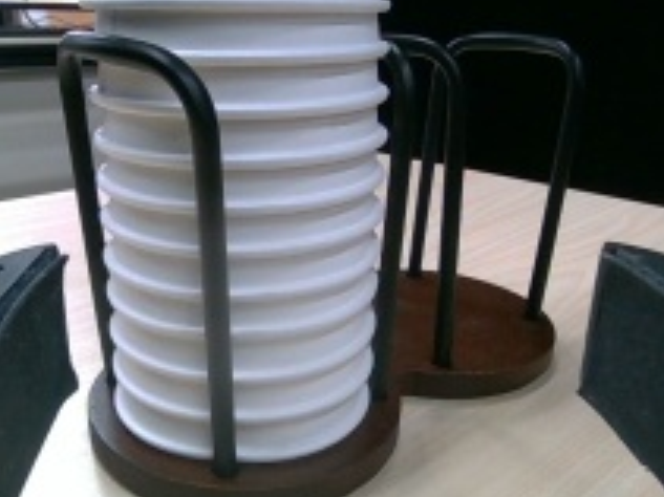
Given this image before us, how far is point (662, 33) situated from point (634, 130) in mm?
106

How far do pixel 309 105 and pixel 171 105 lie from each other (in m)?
0.034

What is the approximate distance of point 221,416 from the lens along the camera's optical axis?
0.603 feet

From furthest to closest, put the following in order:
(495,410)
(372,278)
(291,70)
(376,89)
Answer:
(495,410), (372,278), (376,89), (291,70)

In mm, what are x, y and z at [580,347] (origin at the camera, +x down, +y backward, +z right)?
(43, -310, 106)

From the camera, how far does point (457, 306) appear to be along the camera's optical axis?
1.040ft

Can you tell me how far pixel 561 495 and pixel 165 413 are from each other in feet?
0.399

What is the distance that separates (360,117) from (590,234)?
1.075ft

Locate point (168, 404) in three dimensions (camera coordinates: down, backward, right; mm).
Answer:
(45, -195, -48)

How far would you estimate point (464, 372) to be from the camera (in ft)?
0.852

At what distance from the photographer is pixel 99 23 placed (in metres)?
0.173

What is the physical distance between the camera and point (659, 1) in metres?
0.761

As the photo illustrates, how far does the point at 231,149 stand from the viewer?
0.168m

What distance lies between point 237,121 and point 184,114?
13 millimetres

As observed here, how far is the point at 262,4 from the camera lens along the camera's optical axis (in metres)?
0.155

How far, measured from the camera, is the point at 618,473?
0.226 meters

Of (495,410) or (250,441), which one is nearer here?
(250,441)

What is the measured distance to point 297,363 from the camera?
19.2 cm

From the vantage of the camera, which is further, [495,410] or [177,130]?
[495,410]

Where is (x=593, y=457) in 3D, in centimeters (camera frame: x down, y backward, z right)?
(6.8, -23.3, 8.4)

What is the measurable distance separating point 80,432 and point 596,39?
0.776 metres

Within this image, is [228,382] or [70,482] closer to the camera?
[228,382]

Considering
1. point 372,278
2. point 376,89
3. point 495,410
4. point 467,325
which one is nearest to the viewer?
point 376,89
